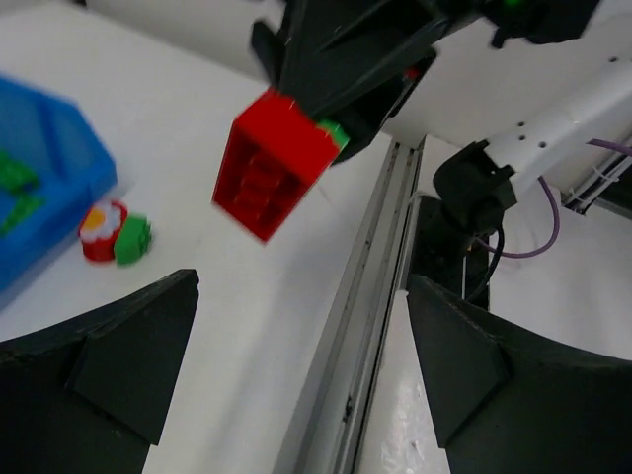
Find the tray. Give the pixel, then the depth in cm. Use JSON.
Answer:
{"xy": [49, 159], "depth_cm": 42.4}

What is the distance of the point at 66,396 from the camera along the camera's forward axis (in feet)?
0.242

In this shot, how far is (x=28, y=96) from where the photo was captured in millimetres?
376

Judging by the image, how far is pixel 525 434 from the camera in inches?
2.63

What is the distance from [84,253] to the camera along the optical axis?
390mm

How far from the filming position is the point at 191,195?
1.611 feet

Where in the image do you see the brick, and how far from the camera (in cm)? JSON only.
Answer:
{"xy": [277, 163], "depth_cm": 12.9}

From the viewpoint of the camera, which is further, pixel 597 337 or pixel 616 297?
pixel 616 297

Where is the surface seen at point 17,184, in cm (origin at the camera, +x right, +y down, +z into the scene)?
(-31.9, -6.0, 40.9)

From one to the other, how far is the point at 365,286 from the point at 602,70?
1.109ft

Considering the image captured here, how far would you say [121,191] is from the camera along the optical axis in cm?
46.4

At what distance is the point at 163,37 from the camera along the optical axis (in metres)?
0.783

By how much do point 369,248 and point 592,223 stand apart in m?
0.472

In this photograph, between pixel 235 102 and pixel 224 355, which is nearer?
pixel 224 355

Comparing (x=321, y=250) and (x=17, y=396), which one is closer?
(x=17, y=396)

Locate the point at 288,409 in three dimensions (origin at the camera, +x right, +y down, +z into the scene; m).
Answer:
(-0.025, 0.152, 0.349)

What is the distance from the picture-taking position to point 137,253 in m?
0.399

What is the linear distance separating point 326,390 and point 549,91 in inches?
23.38

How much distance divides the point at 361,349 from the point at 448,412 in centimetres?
31.7
